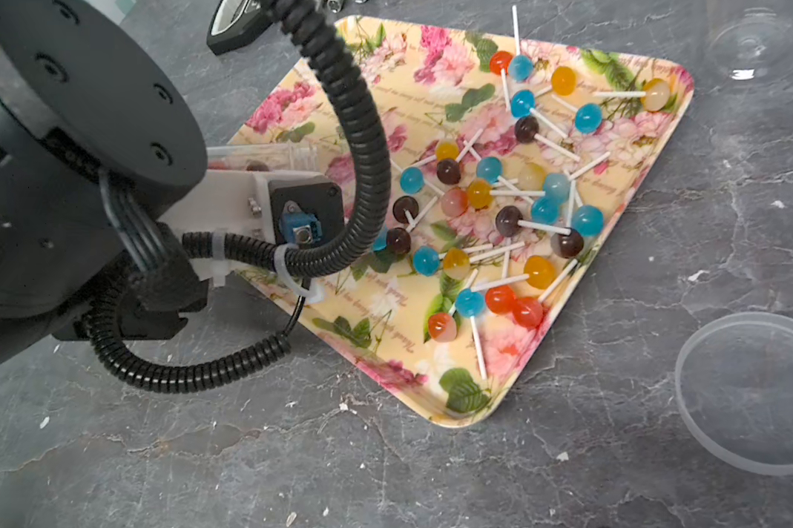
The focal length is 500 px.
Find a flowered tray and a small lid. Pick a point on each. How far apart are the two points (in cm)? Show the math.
Flowered tray: pixel (439, 98), depth ≈ 33.6 cm
Small lid: pixel (765, 383), depth ≈ 18.9 cm
Difference across the image ≈ 19.3 cm
Depth difference = 33.6 − 18.9 = 14.7 cm
Total distance = √(difference across the image² + depth difference²) = √(19.3² + 14.7²) = 24.3 cm
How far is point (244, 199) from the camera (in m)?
0.217
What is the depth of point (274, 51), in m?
0.476
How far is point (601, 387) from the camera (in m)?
0.213
